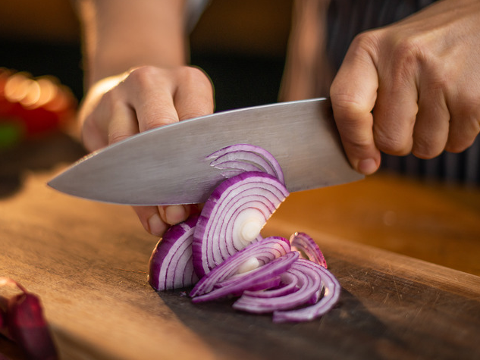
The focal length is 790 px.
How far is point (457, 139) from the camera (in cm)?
50.8
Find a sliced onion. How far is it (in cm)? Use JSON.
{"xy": [234, 217], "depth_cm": 47.0}
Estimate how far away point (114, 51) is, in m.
0.615
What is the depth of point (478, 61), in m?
0.478
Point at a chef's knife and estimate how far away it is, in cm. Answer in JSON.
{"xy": [196, 139], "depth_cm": 48.2}
